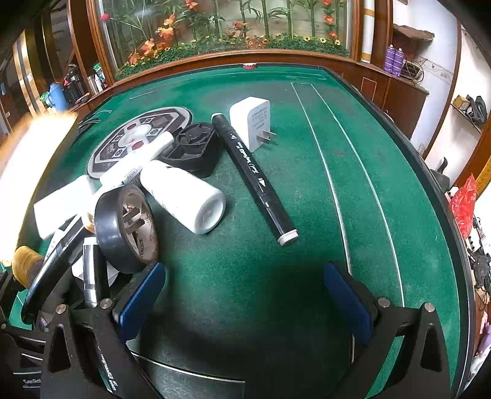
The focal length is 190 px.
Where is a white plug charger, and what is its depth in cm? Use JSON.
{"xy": [252, 123], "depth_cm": 16.2}
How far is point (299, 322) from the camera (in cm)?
9.4
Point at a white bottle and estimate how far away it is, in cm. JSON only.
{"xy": [184, 196], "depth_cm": 11.9}
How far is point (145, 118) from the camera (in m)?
0.29
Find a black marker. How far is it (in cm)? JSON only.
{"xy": [255, 178], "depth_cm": 13.7}
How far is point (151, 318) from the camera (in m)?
0.10
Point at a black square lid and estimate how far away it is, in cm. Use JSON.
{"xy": [190, 147], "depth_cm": 16.2}
